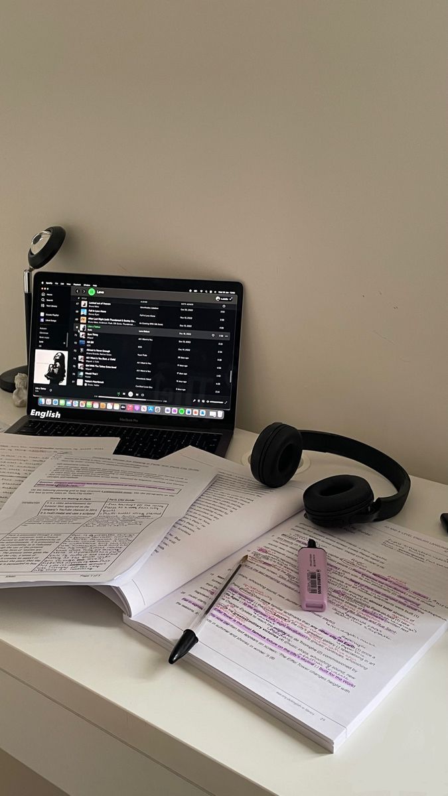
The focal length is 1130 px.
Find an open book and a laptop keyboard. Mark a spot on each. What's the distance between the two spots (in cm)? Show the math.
Open book: pixel (272, 613), depth ~ 104.6 cm
Laptop keyboard: pixel (127, 438), depth ~ 140.5 cm
Difference in the image plane ~ 22.3 cm
Depth difference = 140.5 - 104.6 = 35.9 cm
Distance = sqrt(difference in the image plane**2 + depth difference**2) = sqrt(22.3**2 + 35.9**2) = 42.3 cm
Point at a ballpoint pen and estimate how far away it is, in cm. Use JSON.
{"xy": [200, 621], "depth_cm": 102.7}
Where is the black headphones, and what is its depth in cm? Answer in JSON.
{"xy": [332, 489], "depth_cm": 121.1}
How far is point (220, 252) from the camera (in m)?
1.439
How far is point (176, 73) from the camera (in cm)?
139.8
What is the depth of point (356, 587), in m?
1.089
